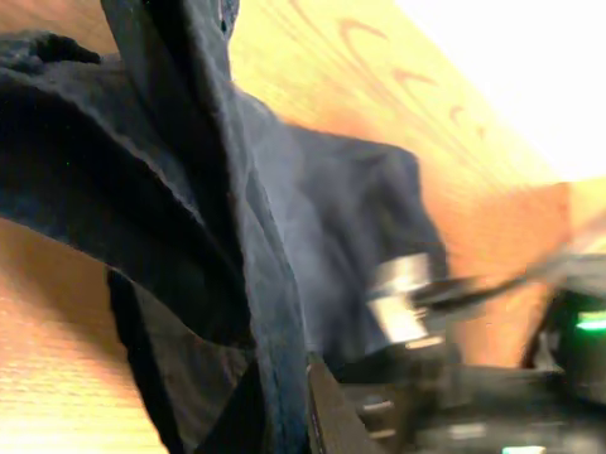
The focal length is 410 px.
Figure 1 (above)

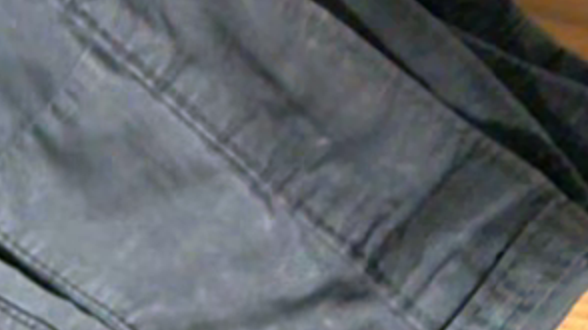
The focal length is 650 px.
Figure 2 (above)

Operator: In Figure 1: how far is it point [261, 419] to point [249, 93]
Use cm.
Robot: 30.5 cm.
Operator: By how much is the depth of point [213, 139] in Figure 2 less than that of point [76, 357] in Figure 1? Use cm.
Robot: 4.5 cm.
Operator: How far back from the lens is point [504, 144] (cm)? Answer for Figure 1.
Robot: 72.2 cm.
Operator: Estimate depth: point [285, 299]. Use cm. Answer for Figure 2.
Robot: 18.2 cm.
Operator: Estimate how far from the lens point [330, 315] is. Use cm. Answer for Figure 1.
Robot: 36.0 cm.
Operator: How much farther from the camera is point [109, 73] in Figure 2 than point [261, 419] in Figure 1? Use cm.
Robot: 11.2 cm.
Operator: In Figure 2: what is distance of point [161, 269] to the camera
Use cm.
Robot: 18.5 cm.
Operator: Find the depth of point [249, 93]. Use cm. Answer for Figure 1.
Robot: 33.3 cm.
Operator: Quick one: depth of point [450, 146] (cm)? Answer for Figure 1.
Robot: 57.7 cm.
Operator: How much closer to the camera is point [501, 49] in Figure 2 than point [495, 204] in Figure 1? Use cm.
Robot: 49.5 cm.
